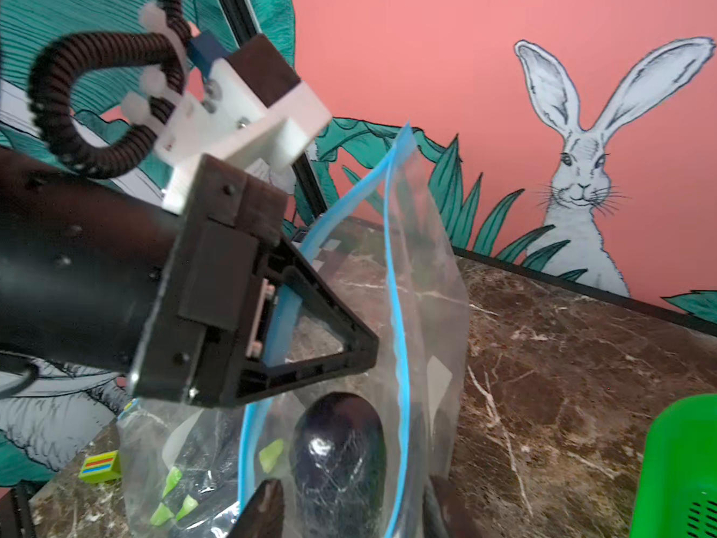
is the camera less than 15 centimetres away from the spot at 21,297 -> Yes
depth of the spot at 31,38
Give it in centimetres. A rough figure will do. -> Somewhere near 46 centimetres.
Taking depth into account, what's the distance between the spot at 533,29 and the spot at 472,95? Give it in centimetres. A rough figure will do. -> Straight line: 10 centimetres.
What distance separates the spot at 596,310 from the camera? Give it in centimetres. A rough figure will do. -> Depth: 48 centimetres.
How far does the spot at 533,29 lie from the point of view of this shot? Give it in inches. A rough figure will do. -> Around 16 inches.
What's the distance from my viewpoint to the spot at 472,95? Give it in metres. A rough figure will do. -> Approximately 0.48 metres.
